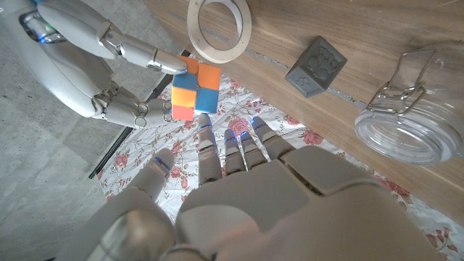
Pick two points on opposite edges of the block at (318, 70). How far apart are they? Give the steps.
Actual size ≈ 5.6 cm
Edge pixels: (301, 55), (331, 82)
Size in the image = √((331 - 301)² + (82 - 55)²) = 40 px
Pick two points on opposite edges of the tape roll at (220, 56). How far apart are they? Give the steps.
Actual size ≈ 11.2 cm
Edge pixels: (188, 31), (251, 31)
Size in the image = 251 - 188 = 63 px
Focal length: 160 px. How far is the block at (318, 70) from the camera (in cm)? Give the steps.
Depth = focal length · actual size / size in the image = 160 · 5.6 / 40 = 22.4 cm
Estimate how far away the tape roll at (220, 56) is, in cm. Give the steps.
Depth = focal length · actual size / size in the image = 160 · 11.2 / 63 = 28.4 cm
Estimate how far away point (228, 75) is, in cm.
71.1
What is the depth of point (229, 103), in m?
0.703
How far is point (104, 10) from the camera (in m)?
0.662
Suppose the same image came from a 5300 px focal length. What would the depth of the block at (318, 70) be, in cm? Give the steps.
Depth = focal length · actual size / size in the image = 5300 · 5.6 / 40 = 742.0 cm
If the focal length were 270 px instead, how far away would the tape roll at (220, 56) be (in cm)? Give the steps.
Depth = focal length · actual size / size in the image = 270 · 11.2 / 63 = 48.0 cm
